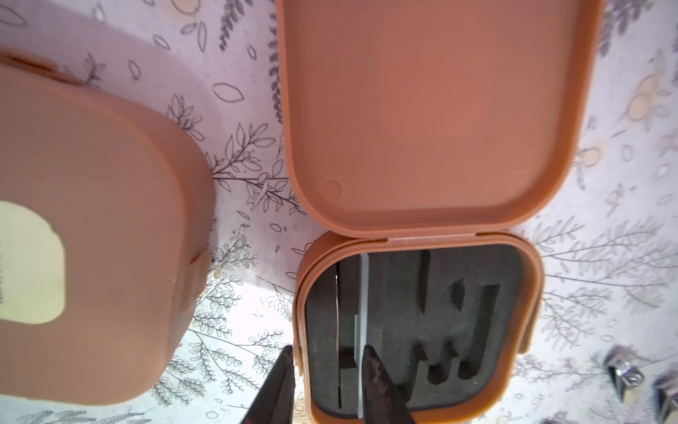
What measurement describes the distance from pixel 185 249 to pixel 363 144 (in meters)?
0.066

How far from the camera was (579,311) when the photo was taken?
0.128 m

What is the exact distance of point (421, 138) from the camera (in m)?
0.084

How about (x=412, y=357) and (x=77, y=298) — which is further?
(x=412, y=357)

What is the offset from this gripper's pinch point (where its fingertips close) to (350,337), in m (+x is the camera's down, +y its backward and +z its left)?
(-0.001, -0.012, -0.009)

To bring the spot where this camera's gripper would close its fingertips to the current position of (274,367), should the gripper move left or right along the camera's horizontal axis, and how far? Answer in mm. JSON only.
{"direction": "left", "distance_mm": 19}

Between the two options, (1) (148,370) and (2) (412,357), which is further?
(2) (412,357)

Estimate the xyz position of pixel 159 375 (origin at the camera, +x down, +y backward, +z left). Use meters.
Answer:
(0.052, -0.085, 0.062)

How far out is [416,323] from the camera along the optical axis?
0.106 metres

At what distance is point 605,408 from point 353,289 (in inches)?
8.41

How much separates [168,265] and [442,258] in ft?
0.311

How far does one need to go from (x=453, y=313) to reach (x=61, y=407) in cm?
19.7

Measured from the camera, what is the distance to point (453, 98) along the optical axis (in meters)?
0.080

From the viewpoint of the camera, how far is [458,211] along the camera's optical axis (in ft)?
0.295

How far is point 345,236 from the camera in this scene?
0.091 m

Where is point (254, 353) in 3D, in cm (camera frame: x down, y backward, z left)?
(6.3, -11.9, 3.8)

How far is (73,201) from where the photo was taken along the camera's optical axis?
0.204 feet

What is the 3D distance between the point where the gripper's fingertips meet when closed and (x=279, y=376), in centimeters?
2.7

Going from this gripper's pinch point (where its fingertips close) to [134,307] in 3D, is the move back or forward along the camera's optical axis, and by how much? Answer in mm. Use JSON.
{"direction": "back", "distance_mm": 21}

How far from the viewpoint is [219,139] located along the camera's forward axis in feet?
0.277

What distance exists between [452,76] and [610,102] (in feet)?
0.224

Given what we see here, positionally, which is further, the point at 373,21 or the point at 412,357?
the point at 412,357

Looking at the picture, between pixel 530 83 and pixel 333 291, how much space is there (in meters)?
0.098

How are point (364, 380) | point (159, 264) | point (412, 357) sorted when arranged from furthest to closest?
point (412, 357) → point (364, 380) → point (159, 264)

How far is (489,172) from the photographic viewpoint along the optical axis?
0.088 m

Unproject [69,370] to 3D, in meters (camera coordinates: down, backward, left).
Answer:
(0.048, -0.080, 0.089)

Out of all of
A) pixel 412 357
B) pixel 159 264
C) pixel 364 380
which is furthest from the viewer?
pixel 412 357
